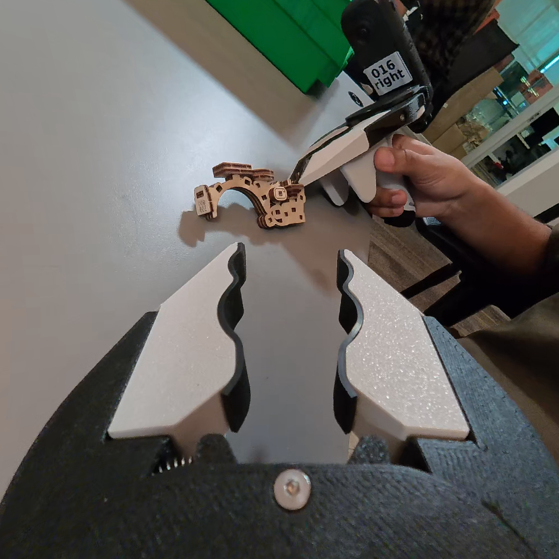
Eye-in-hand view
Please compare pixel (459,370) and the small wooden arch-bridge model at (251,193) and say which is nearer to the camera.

The closer one is pixel (459,370).

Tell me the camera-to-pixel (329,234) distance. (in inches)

Looks like 10.6 in.

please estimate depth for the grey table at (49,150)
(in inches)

6.4 in from the camera.

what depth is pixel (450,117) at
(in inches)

The depth is 139.3 in.

